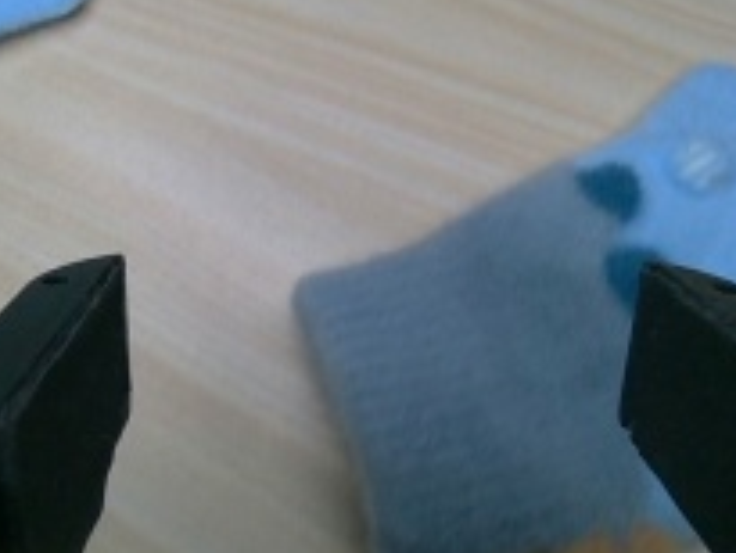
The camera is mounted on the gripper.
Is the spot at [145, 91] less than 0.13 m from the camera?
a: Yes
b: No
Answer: b
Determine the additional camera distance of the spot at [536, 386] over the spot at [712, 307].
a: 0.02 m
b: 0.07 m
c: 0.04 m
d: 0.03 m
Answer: c
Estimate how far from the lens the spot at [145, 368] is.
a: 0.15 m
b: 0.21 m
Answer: a
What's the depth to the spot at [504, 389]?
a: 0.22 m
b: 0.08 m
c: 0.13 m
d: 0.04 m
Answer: c
